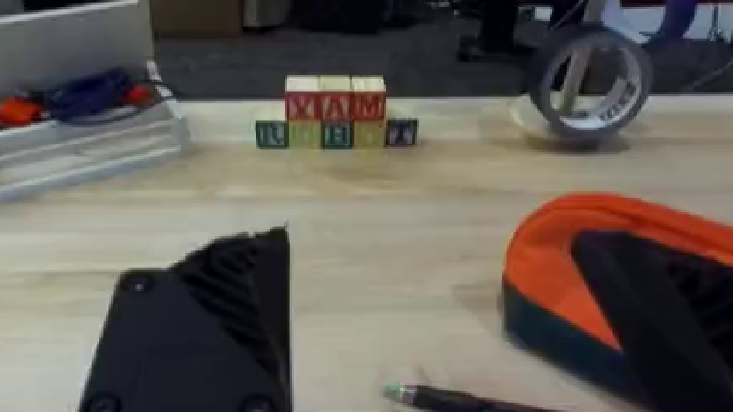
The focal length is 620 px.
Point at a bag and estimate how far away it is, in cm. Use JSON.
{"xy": [554, 320], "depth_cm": 36.9}
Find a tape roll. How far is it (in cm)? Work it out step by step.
Pixel: (595, 122)
Endpoints: (533, 56), (640, 110)
Size in pixels = sqrt((640 - 533)^2 + (110 - 56)^2) = 120 px
Real size ≈ 10.3 cm
Distance = focal length * real size / size in pixels = 620 * 10.3 / 120 = 53.2 cm
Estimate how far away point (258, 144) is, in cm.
58.7
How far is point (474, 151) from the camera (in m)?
0.581
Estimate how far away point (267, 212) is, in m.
0.507
